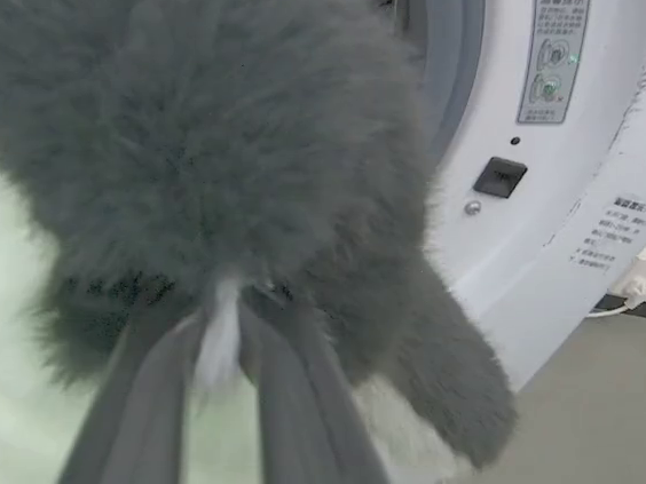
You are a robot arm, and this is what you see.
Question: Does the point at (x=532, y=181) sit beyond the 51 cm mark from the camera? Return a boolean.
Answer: False

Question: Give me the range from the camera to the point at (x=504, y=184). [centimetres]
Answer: Roughly 33.0 cm from the viewpoint.

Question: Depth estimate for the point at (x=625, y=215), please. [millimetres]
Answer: 334 mm or so.

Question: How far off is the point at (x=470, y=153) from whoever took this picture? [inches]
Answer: Close to 12.4 in.

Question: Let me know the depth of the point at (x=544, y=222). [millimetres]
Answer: The point at (x=544, y=222) sits about 338 mm away.

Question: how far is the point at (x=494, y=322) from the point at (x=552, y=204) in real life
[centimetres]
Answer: I get 8.3 cm.

